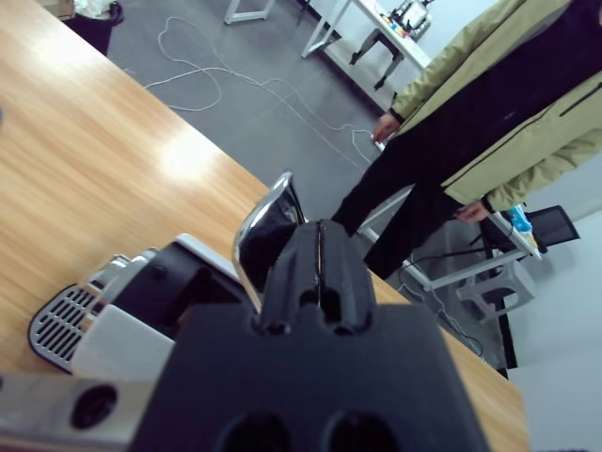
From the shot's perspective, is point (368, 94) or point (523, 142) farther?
point (368, 94)

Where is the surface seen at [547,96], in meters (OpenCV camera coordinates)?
(0.690, -0.414, 0.787)

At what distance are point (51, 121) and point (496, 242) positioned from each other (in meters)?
2.73

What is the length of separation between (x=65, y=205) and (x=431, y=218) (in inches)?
46.65

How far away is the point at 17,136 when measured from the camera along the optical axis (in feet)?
1.09

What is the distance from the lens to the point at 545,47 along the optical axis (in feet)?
2.46

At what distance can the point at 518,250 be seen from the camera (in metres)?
1.66

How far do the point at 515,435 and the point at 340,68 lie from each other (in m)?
3.65

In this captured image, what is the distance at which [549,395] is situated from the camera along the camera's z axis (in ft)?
6.05

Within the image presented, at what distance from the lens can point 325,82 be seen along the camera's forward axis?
3.00 metres

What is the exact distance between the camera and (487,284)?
2.25 metres

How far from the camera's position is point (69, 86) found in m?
0.41

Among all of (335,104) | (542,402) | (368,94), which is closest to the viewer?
(542,402)

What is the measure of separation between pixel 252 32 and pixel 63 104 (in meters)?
2.78

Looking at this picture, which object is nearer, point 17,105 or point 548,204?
point 17,105

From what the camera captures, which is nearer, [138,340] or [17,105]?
[138,340]

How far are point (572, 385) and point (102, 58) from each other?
278.2cm

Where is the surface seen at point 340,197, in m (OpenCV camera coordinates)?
(0.244, -0.324, 2.126)

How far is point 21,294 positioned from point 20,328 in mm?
34

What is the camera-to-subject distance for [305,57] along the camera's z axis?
2.99 metres

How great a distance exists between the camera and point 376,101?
3.35m

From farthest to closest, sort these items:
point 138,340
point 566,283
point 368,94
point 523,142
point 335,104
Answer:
point 368,94, point 335,104, point 566,283, point 523,142, point 138,340

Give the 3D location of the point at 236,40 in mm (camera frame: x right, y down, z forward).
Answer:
(-606, -1667, 2329)
